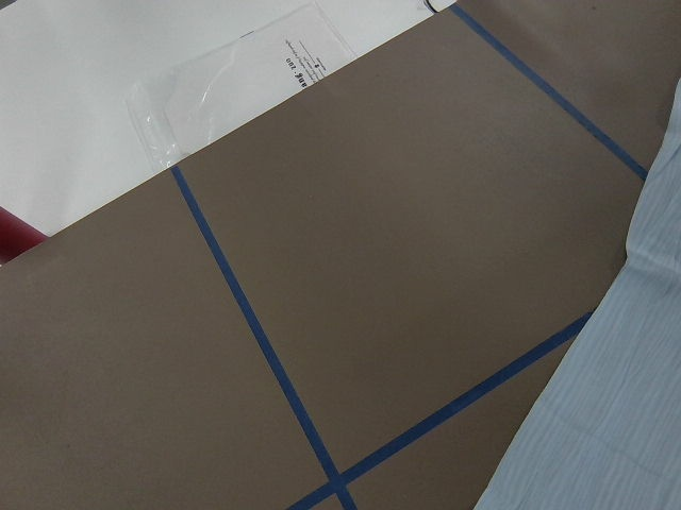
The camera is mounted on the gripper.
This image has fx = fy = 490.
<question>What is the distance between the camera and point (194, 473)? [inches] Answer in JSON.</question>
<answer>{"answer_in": 17}</answer>
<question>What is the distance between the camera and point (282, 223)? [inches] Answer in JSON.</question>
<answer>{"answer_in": 21}</answer>
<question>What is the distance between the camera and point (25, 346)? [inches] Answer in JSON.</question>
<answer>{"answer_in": 21}</answer>
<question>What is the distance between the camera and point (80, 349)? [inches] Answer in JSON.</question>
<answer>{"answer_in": 20}</answer>
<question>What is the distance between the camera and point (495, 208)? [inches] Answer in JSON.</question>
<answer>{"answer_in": 20}</answer>
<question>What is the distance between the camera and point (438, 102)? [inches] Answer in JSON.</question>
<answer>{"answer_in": 22}</answer>
